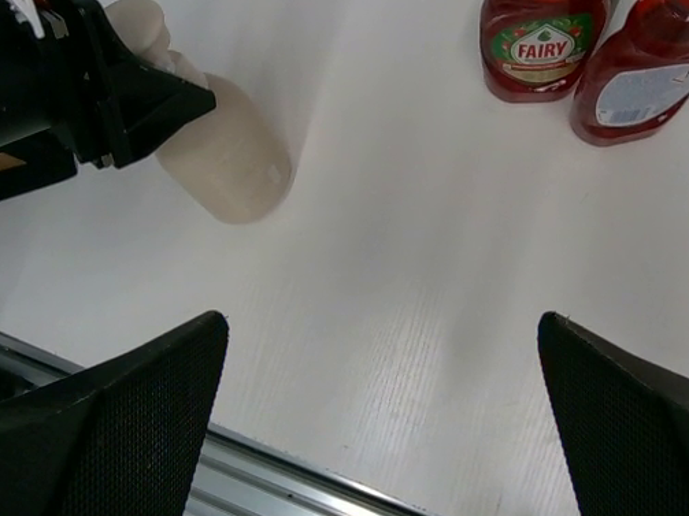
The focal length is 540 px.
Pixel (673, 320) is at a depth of 0.414 metres.
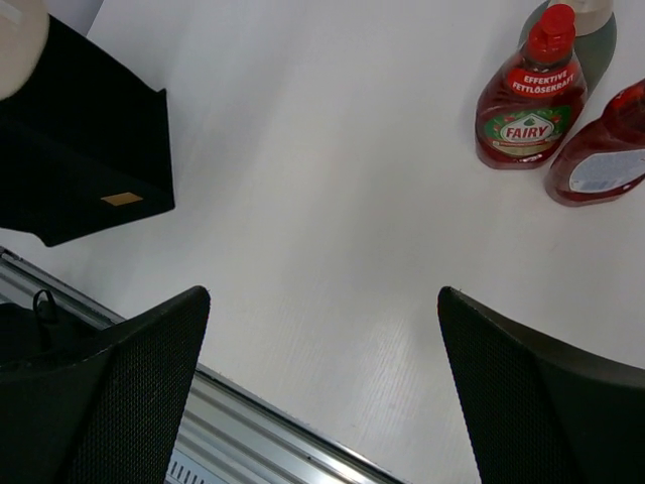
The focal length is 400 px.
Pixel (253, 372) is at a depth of 0.496 metres.
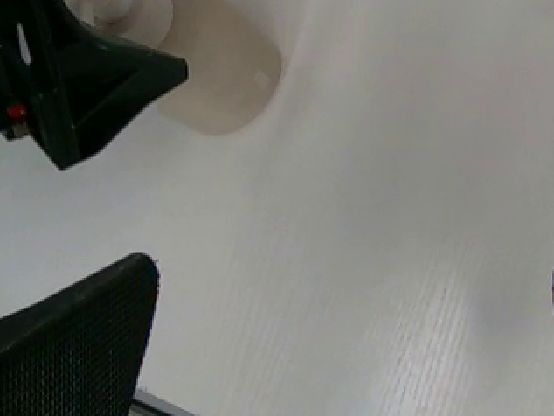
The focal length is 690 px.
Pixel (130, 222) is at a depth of 0.549 metres.
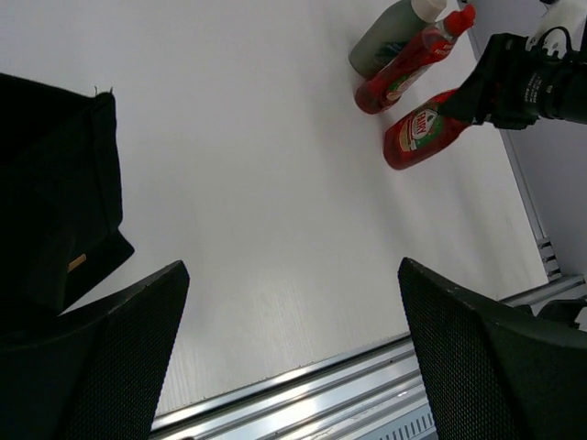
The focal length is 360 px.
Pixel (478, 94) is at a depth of 0.423 metres.
